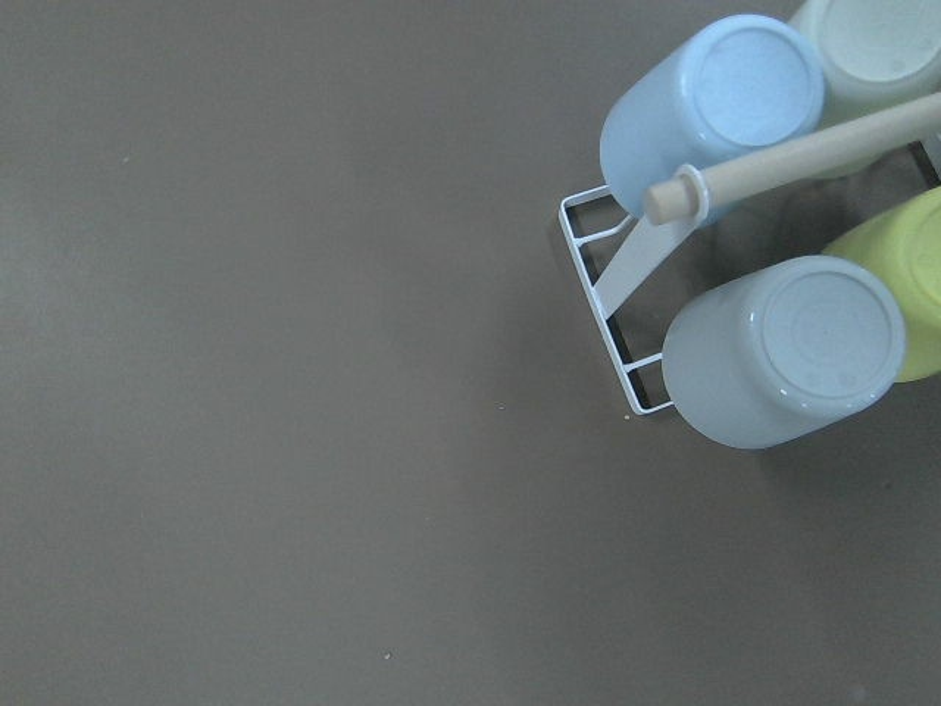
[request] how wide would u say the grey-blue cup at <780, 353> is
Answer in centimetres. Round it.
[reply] 6 cm.
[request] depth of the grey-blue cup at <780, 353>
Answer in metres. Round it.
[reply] 0.24 m.
